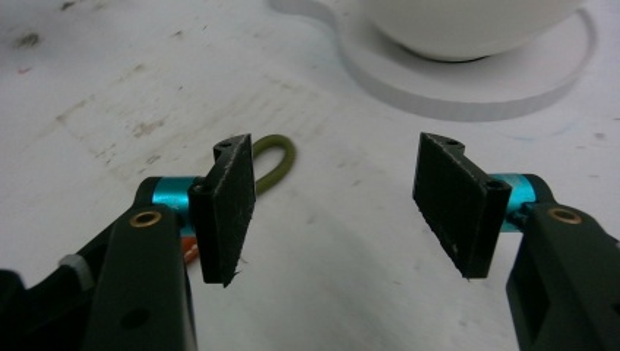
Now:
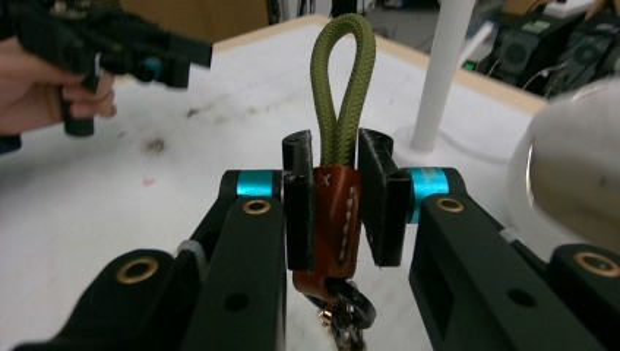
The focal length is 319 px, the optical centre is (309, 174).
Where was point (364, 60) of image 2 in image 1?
out of view
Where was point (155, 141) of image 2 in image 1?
[28, 36]
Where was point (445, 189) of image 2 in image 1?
on the gripper
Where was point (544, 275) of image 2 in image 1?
on the gripper
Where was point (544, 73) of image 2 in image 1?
out of view
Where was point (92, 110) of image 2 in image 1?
out of view
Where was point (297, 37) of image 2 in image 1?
out of view
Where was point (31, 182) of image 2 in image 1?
out of view
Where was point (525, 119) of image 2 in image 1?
out of view
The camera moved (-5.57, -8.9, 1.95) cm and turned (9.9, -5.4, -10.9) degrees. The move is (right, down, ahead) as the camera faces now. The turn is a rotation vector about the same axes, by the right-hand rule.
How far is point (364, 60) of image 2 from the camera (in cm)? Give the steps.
Match in image 1: out of view, so can't triangulate
Depth by eye ≈ 10.8 cm
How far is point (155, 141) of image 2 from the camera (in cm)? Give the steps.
Match in image 1: (28, 36)
Lens distortion: small
With the camera's turn undone = (28, 36) rotated by (-9.9, 5.4, 10.9) degrees = (114, 64)
Disparity in y = 64 − 141 = -77 px
Pixels from centre = 64 − 174 = -110 px
Depth = (focal length × move down − pixels from centre × move ahead) / disparity = (319 × (-8.9) − (-110) × 1.95) / (-77) = (-2839.1 − (-214.5)) / (-77) = -2624.6 / (-77) = 34.1 cm
